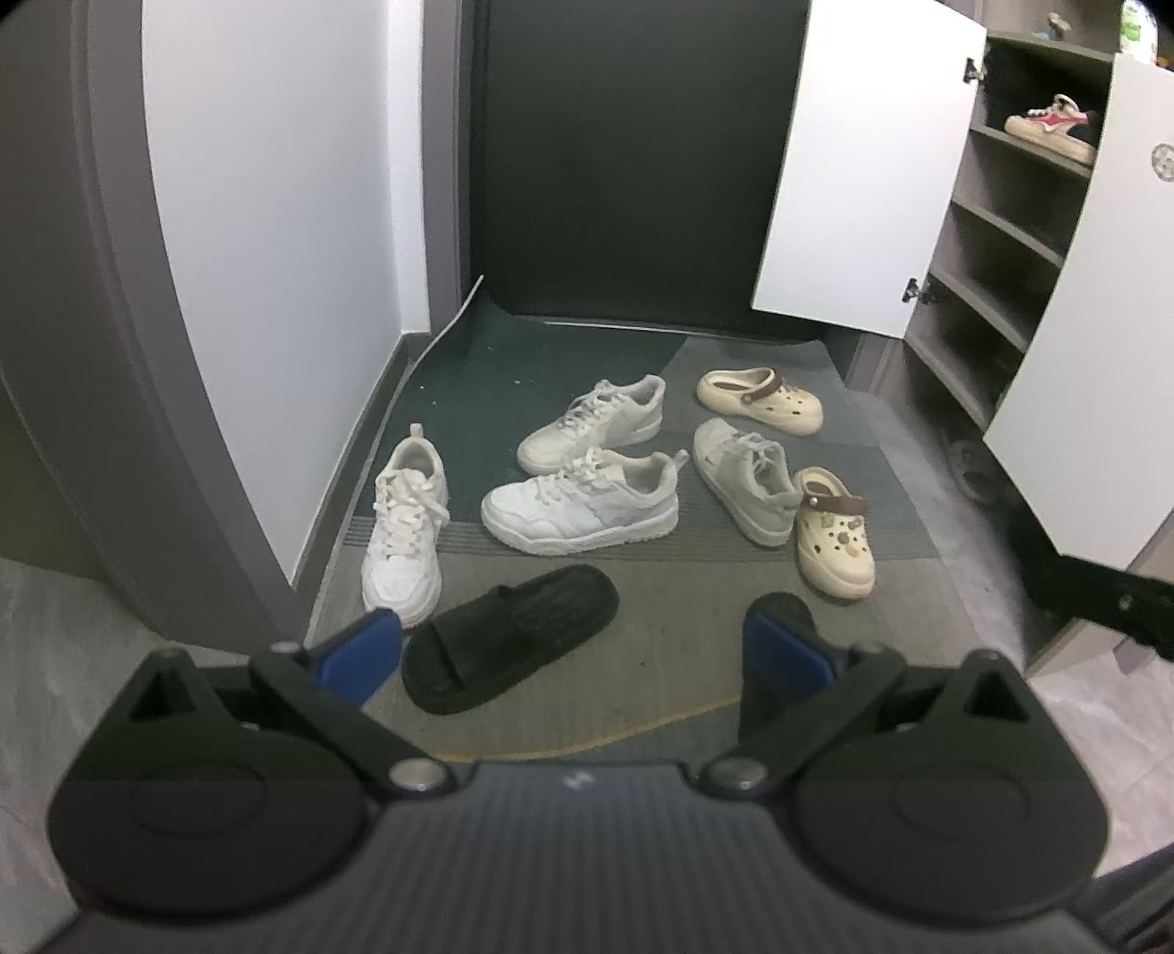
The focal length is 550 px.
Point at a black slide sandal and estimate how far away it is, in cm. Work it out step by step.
Pixel: (486, 643)
Endpoints: (486, 594), (529, 676)
Apparent size = √((529 - 486)² + (676 - 594)²) = 93 px
Physical size ≈ 10.9 cm
Depth = focal length × physical size / apparent size = 550 × 10.9 / 93 = 64.5 cm
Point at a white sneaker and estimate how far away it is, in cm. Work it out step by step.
Pixel: (613, 415)
Endpoints: (518, 447), (663, 396)
Apparent size = √((663 - 518)² + (447 - 396)²) = 154 px
Physical size ≈ 26.3 cm
Depth = focal length × physical size / apparent size = 550 × 26.3 / 154 = 93.9 cm
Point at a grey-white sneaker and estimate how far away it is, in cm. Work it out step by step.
Pixel: (743, 468)
Endpoints: (720, 500), (784, 453)
Apparent size = √((784 - 720)² + (500 - 453)²) = 79 px
Physical size ≈ 12.6 cm
Depth = focal length × physical size / apparent size = 550 × 12.6 / 79 = 87.7 cm
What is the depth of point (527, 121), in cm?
94.5
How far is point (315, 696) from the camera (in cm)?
7.6
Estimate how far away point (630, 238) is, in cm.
113.0
